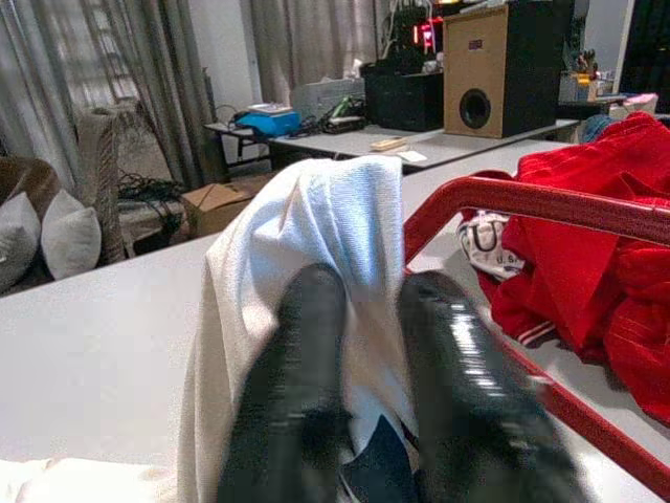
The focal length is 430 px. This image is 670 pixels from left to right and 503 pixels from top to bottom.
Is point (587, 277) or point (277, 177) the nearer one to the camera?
point (277, 177)

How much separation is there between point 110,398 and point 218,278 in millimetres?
355

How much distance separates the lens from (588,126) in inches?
18.81

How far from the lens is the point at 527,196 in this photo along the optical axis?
94 millimetres

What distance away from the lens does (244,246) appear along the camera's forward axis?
0.107m

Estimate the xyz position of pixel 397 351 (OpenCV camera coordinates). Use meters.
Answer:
(0.015, 0.026, 0.109)

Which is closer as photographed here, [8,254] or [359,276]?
[359,276]

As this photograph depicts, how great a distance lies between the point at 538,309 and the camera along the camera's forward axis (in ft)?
1.217

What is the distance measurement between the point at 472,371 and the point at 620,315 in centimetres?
31.9

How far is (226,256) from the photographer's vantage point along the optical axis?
10.6 cm

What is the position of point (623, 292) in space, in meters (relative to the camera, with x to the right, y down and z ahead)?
(0.218, 0.032, 0.321)

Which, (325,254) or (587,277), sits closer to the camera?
(325,254)

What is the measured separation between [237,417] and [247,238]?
5.3 centimetres

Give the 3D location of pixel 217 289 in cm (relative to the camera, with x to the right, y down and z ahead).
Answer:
(-3.0, 0.9, 10.5)

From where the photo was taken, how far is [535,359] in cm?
37.1

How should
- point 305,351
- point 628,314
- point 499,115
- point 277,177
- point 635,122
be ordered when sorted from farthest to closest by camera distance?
point 499,115 → point 635,122 → point 628,314 → point 277,177 → point 305,351

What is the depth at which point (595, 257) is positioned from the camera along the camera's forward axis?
32.7 centimetres

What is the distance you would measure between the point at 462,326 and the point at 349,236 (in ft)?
0.123

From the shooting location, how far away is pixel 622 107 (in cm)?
140.5

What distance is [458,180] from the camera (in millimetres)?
98

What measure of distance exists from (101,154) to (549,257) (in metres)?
1.314

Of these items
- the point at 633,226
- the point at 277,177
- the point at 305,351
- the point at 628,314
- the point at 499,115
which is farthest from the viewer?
the point at 499,115

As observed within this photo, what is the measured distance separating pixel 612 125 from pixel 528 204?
40.6 cm
